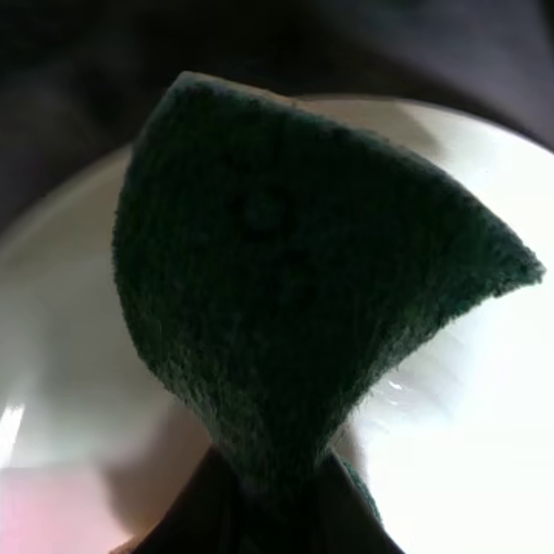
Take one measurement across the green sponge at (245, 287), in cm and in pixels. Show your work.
Actual size ~ 5.3 cm
Edge pixels: (154, 375), (393, 145)
Apparent size = sqrt((393 - 154)**2 + (375 - 145)**2) = 332 px
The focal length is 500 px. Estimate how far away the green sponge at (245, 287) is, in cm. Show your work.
Distance = focal length * actual size / apparent size = 500 * 5.3 / 332 = 8.0 cm
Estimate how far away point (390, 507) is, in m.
0.13
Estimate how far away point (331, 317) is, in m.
0.07
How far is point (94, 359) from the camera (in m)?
0.12
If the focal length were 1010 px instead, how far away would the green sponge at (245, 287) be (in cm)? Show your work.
Distance = focal length * actual size / apparent size = 1010 * 5.3 / 332 = 16.1 cm
